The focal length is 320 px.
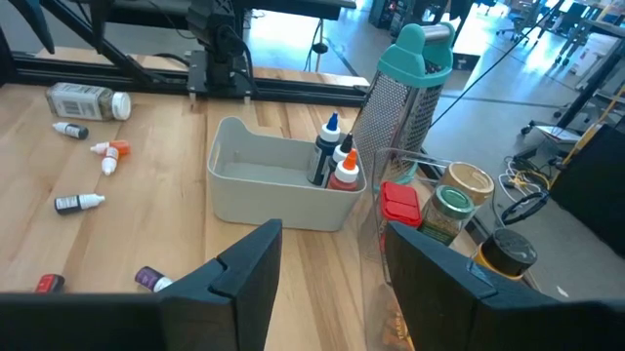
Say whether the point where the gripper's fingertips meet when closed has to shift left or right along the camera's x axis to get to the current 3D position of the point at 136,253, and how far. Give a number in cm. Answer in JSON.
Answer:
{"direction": "left", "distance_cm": 20.5}

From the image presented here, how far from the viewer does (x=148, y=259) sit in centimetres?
35.0

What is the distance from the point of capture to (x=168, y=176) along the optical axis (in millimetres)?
455

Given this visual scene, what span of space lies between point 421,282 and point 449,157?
8.341 ft

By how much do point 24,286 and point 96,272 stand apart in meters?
0.058

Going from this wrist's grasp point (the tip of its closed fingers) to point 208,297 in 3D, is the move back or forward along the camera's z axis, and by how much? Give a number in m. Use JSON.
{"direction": "back", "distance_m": 0.052}

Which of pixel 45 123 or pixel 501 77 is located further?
pixel 501 77

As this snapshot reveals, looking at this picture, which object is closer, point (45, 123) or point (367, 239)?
point (367, 239)

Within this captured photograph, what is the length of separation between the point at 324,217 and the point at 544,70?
18.196 ft

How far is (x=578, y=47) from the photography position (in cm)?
404.6

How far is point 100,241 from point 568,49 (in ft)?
18.837

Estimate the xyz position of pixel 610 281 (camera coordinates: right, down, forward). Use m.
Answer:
(1.639, 0.567, 1.715)

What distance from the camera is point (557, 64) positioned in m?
4.320

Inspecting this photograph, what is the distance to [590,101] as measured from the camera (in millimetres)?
3135

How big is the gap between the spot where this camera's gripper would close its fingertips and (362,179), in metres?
0.296

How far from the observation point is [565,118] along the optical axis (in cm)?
298.5

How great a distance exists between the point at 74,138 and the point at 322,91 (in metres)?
0.496

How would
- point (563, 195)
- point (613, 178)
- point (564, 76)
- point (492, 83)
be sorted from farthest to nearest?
point (564, 76)
point (492, 83)
point (563, 195)
point (613, 178)

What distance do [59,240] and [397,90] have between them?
0.452 m

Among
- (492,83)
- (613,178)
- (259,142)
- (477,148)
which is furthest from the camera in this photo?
(492,83)

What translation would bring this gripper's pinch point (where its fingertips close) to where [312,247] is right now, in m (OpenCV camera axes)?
(-0.007, 0.072, 0.301)

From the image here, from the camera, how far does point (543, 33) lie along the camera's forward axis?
15.203 feet

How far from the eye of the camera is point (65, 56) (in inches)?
25.43

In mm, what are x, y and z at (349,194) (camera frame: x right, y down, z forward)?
(47, 21, 382)

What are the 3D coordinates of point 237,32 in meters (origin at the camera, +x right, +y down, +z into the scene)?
(-0.137, -0.274, 0.598)

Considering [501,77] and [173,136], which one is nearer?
[173,136]

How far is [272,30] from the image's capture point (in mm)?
3739
